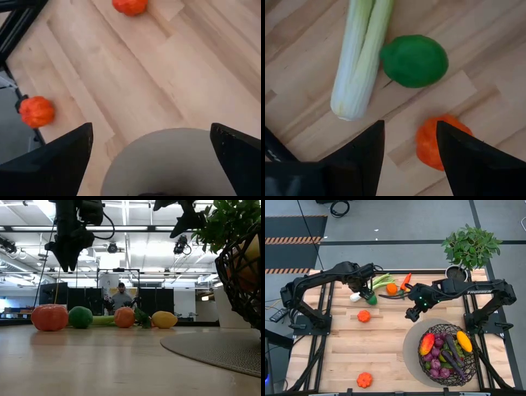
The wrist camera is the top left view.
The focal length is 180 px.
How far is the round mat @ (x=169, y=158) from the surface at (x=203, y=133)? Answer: 7.9cm
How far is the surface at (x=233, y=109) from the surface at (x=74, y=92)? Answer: 34.8cm
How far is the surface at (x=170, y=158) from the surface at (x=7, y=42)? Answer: 56.7cm
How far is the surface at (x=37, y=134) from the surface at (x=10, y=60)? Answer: 25.5cm
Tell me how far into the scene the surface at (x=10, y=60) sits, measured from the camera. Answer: 56.0cm
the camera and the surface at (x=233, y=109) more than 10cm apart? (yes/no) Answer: Yes
